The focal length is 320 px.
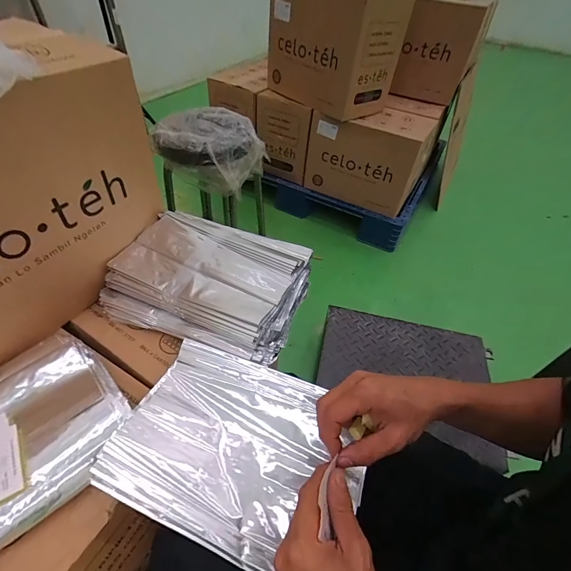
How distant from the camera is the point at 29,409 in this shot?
15.71 inches

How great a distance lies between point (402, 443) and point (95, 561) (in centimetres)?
38.7

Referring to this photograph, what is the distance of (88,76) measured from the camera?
39.5 cm

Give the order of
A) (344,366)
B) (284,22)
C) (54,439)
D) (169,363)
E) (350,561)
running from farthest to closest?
1. (284,22)
2. (344,366)
3. (169,363)
4. (54,439)
5. (350,561)

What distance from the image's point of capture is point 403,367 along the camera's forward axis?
0.967m

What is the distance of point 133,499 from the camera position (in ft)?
1.138

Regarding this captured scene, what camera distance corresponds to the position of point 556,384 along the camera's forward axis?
0.372m

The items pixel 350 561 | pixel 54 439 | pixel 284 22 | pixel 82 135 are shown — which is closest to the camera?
pixel 350 561

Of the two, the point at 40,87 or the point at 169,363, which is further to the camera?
the point at 169,363

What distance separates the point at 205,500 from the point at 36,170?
1.464 ft

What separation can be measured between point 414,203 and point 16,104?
5.173 feet

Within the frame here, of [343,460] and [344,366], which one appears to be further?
[344,366]

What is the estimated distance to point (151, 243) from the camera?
0.587m

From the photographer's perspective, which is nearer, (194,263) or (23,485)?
(23,485)

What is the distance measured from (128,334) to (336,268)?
100.6 centimetres

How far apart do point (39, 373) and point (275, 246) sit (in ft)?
1.283

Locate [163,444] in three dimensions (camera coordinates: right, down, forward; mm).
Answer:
(-149, 195, 399)

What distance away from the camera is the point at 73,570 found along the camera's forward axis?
1.134 ft

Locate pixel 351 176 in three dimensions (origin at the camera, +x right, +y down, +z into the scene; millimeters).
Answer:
(288, -473, 1408)

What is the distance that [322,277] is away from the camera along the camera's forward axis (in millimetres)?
1382

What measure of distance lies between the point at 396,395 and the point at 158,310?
0.390m

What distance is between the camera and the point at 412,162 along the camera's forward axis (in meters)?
1.335

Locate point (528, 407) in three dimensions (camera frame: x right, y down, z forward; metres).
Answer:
(0.262, 0.132, 0.350)
